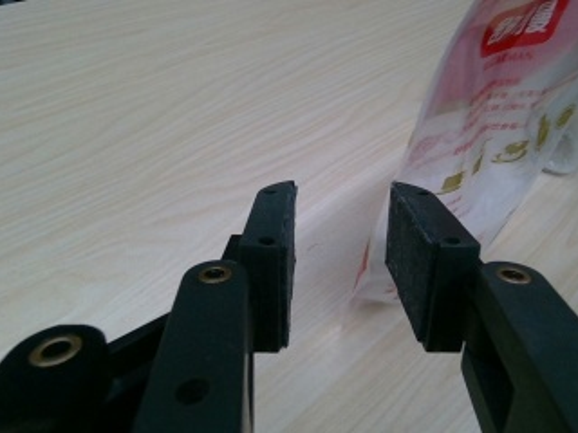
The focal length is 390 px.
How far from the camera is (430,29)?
45.2 cm

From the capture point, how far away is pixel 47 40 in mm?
388

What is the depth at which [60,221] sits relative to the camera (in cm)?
26.4

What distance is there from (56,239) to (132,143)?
9.3cm

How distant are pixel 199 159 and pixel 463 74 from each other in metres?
0.227

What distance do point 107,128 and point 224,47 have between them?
0.497 feet

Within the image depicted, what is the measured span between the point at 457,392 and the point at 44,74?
0.404 metres

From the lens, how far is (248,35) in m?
0.417

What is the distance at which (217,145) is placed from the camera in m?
0.315

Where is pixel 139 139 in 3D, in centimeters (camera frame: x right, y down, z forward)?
(-11.5, -6.0, 31.3)

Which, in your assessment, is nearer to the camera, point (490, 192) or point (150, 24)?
point (490, 192)

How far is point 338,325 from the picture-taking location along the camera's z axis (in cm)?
22.8

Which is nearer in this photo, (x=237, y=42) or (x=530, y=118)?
(x=530, y=118)

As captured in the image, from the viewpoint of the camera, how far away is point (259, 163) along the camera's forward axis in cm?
30.4

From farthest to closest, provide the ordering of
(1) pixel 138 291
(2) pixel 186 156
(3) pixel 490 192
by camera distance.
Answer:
(2) pixel 186 156
(1) pixel 138 291
(3) pixel 490 192

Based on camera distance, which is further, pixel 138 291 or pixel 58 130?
pixel 58 130

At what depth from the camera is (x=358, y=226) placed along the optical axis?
273 millimetres

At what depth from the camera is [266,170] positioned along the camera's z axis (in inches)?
11.83

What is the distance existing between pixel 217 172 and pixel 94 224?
8.9 centimetres

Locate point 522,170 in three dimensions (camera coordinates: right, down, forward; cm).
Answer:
(10.2, -2.0, 16.4)

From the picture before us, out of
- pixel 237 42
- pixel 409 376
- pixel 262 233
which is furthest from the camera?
pixel 237 42

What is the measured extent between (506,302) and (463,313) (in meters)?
0.017

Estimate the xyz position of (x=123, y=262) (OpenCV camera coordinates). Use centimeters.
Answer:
(-10.1, 2.8, 24.8)
